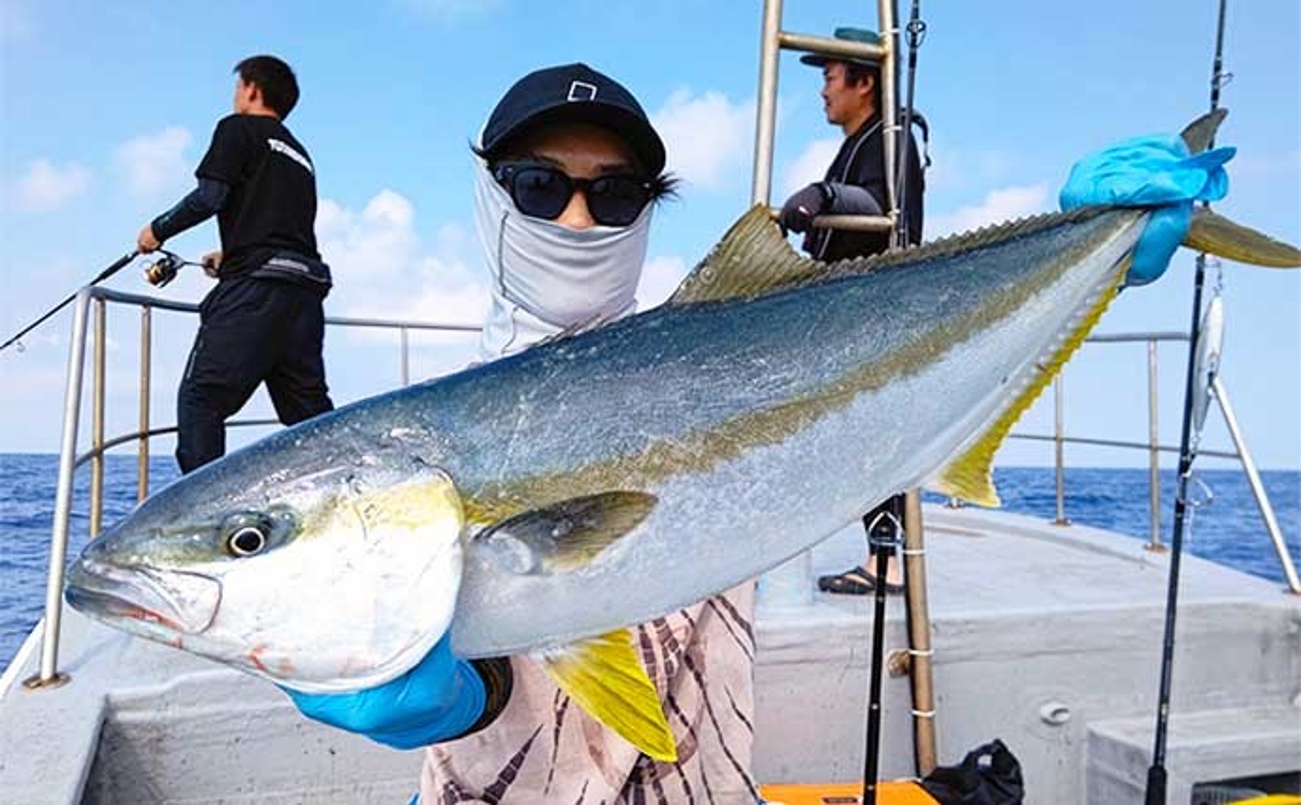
If you measured the black sunglasses with a tape, what would you get along its longest side? Tell me briefly.
Answer: Around 15 centimeters, longest side.
Which is nearer in depth, the black sunglasses or the blue glove at (408, 704)? Answer in a sentence.
Answer: The blue glove is nearer.
Is the white face mask more than 9 centimeters wide, edge to edge? (yes/no)
Answer: yes
How far from the black sunglasses at (560, 187) is the black cap at (574, 106)? Answer in a sentence.
Answer: It comes to 8 centimeters.
